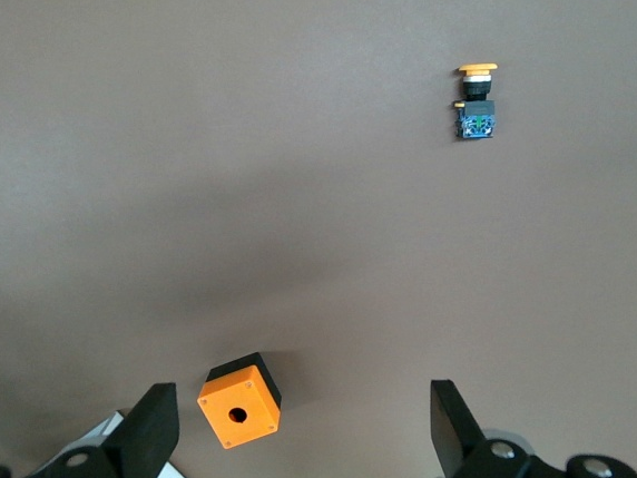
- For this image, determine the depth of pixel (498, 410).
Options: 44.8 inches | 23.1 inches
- 23.1 inches
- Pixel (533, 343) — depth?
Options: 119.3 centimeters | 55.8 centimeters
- 55.8 centimeters
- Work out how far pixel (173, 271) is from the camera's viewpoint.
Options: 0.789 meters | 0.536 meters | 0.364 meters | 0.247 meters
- 0.536 meters
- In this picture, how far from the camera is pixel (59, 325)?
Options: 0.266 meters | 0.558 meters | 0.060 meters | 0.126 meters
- 0.558 meters
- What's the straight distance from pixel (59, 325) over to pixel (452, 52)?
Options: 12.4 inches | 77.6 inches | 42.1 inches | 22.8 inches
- 22.8 inches
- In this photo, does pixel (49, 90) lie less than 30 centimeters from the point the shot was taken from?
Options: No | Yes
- No
